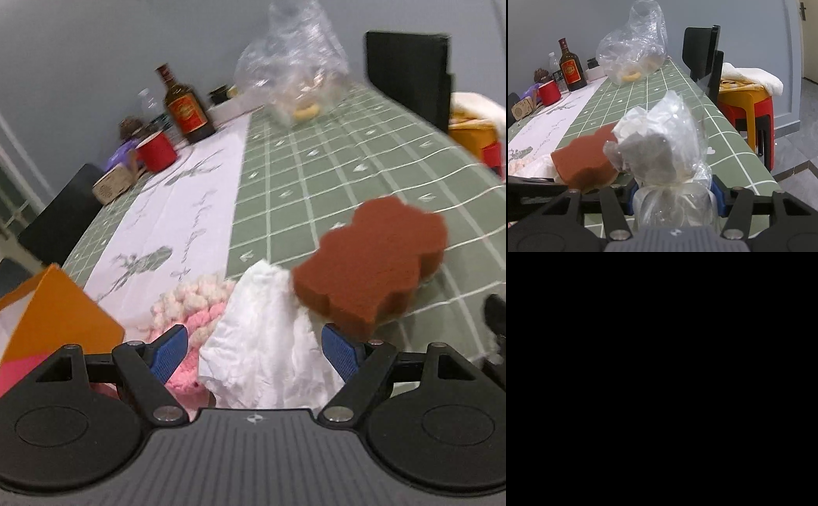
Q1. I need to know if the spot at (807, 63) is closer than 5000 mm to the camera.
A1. yep

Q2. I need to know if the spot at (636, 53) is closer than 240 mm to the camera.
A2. nope

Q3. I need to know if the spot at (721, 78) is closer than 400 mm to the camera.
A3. nope

